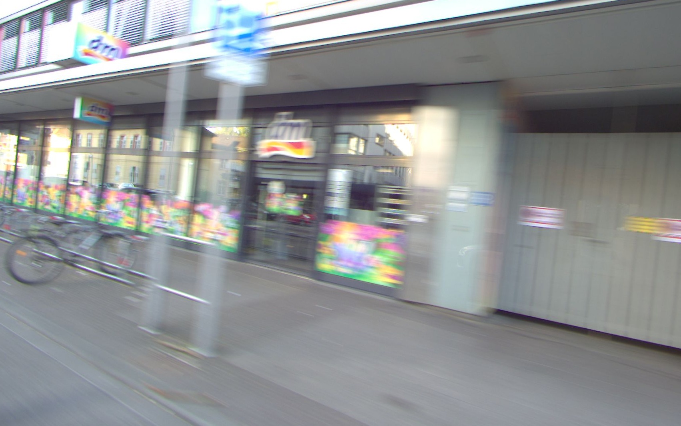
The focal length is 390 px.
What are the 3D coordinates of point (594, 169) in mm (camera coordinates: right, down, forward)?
(3755, -625, 5687)

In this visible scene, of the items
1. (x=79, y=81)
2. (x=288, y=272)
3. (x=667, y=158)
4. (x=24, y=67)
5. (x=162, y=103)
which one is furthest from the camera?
(x=24, y=67)

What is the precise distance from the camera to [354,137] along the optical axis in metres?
7.68

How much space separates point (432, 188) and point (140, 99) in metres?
7.75

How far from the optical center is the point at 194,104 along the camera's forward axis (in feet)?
30.5

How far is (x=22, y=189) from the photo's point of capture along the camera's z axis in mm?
14917

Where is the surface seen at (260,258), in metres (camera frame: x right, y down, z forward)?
(-1.82, 1.00, 9.11)

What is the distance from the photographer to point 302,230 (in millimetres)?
16929

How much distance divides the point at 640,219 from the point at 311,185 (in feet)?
80.7

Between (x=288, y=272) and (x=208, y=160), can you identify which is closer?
(x=288, y=272)

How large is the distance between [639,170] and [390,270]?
3.85 metres

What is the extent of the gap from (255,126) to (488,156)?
4.87 metres

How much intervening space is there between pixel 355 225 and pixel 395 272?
3.74 feet

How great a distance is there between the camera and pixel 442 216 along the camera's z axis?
6115mm

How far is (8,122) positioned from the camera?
15.4 metres

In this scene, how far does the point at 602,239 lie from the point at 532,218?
98cm

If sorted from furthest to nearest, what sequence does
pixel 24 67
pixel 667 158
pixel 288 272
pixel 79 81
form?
pixel 24 67 → pixel 79 81 → pixel 288 272 → pixel 667 158

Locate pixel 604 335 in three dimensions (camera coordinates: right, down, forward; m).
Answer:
(3.94, 1.75, 5.69)

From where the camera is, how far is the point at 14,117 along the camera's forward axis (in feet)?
49.7

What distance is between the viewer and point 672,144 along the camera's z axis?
5.18 m

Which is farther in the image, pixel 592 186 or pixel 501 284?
pixel 501 284

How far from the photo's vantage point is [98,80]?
345 inches

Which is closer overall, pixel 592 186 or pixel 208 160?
pixel 592 186
